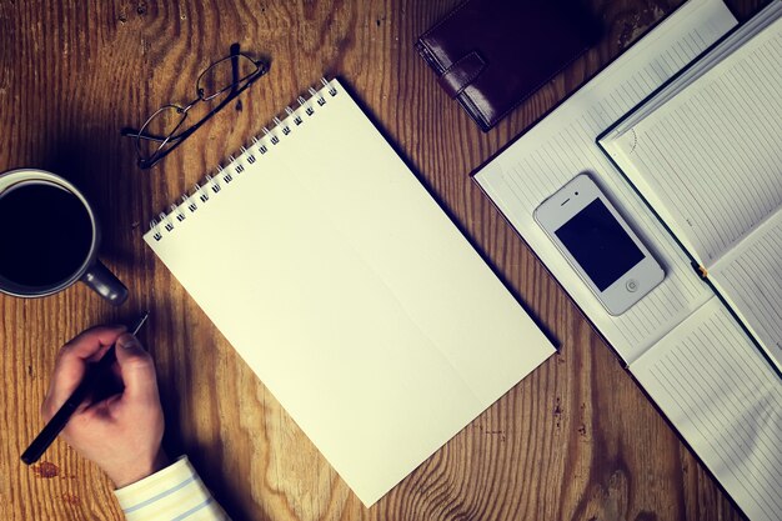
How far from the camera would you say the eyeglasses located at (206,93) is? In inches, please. 26.0 inches
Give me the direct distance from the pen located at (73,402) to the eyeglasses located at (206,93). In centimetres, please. 27.2 centimetres
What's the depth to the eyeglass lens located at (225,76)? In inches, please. 26.0 inches
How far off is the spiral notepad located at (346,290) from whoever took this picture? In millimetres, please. 663 millimetres
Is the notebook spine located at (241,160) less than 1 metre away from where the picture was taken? Yes
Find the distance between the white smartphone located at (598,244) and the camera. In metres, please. 0.659 metres
